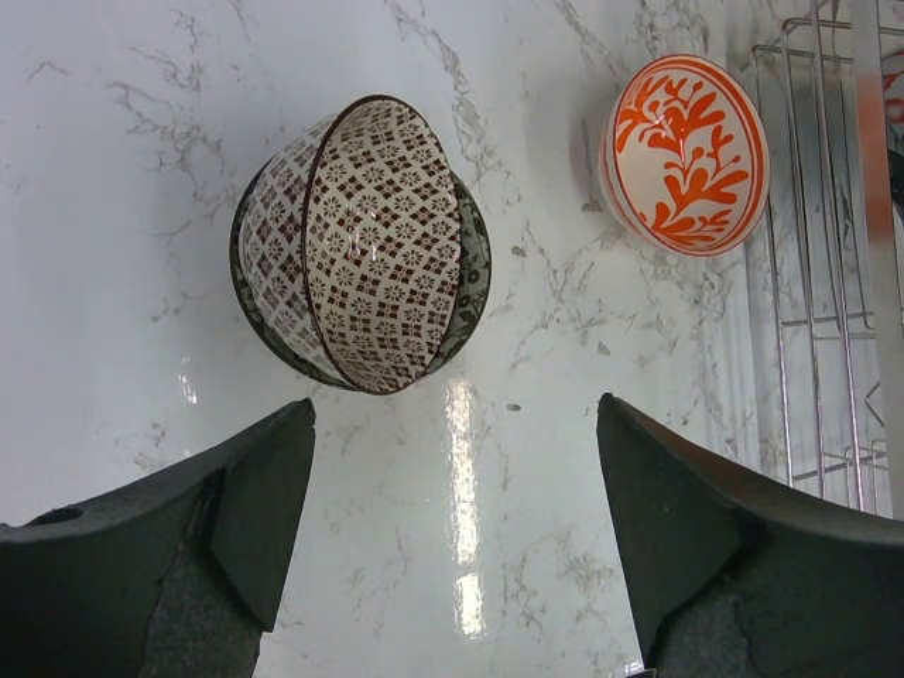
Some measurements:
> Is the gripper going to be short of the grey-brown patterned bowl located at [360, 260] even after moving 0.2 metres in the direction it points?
nope
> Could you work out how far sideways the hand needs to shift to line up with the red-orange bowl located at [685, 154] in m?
About 0.149 metres to the right, I think.
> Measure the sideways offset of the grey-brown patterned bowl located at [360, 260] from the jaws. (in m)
0.047 metres to the left.
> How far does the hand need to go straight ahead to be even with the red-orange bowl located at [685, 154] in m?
Approx. 0.242 metres.
